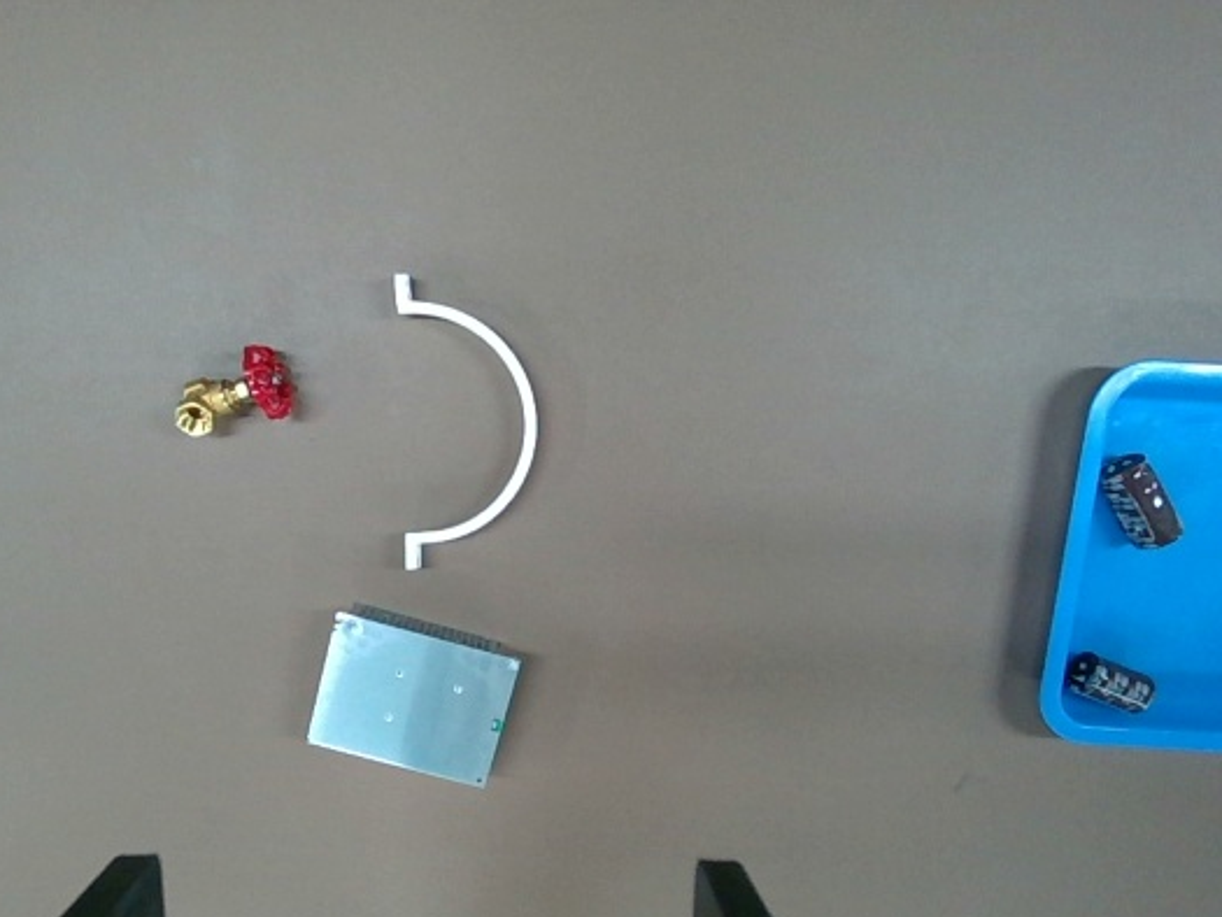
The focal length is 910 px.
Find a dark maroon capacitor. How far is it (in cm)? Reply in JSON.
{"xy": [1137, 494], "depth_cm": 59.2}
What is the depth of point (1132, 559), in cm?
63.1
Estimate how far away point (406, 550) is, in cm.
62.6
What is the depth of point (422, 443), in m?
0.631
